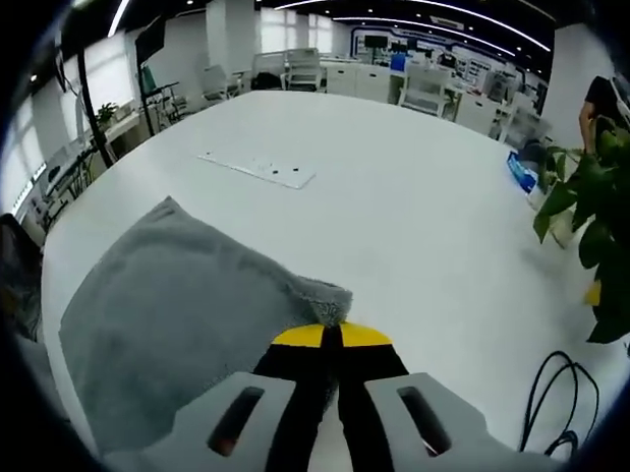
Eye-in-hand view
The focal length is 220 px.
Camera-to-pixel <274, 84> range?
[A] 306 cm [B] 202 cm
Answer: [B]
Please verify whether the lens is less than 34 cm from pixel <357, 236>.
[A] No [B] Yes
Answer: [B]
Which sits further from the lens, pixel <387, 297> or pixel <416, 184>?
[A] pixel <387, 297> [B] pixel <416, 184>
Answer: [B]
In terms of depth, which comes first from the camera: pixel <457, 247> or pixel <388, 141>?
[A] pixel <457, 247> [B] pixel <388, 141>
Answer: [A]
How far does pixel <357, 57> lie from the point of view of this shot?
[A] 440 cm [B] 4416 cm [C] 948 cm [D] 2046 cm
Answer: [A]
